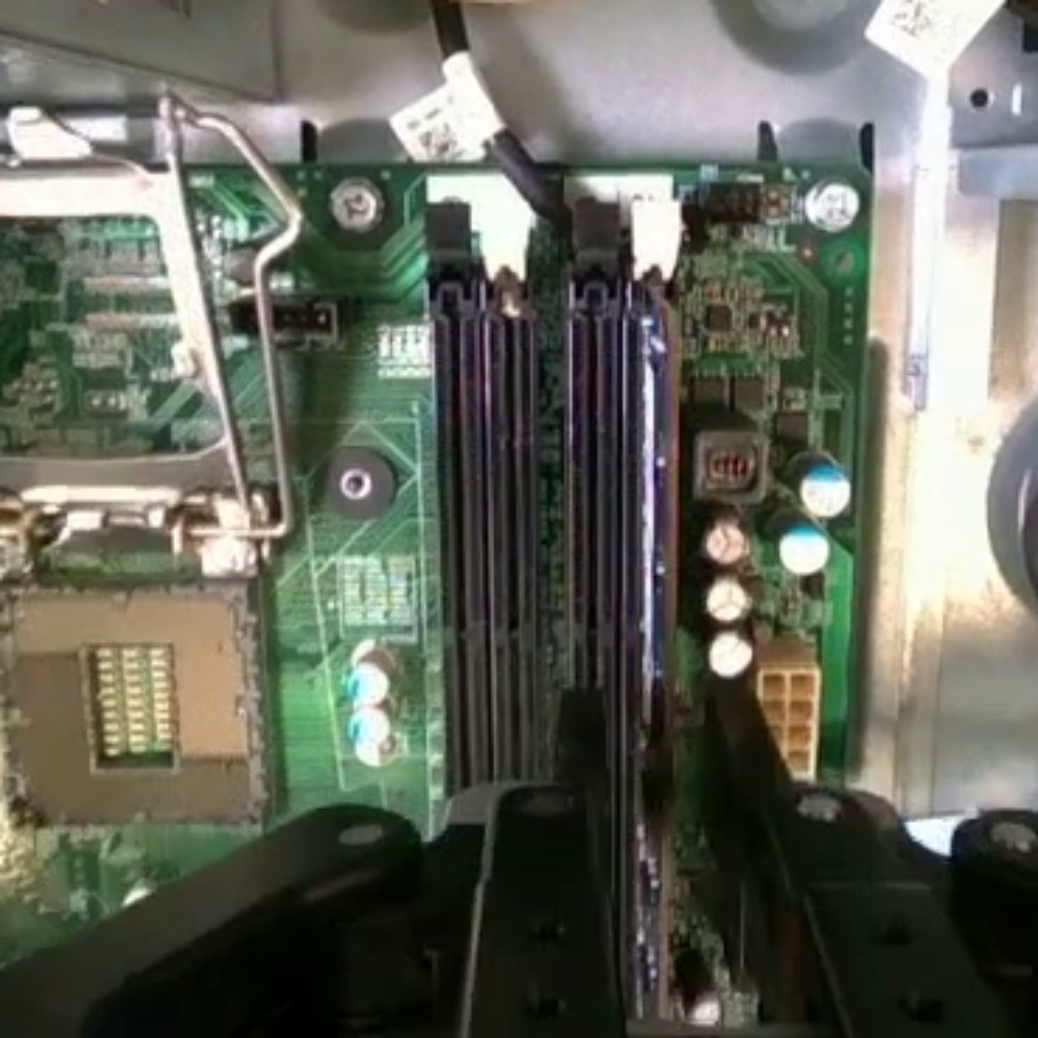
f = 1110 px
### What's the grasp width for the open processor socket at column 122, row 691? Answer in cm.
About 4.0 centimeters.

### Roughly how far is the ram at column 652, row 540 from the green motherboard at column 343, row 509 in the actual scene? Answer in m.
About 0.049 meters.

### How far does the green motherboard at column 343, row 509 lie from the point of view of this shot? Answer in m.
About 0.175 meters.

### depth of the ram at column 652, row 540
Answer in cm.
About 16.3 centimeters.

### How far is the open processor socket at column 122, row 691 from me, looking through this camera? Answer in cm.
About 17.9 centimeters.

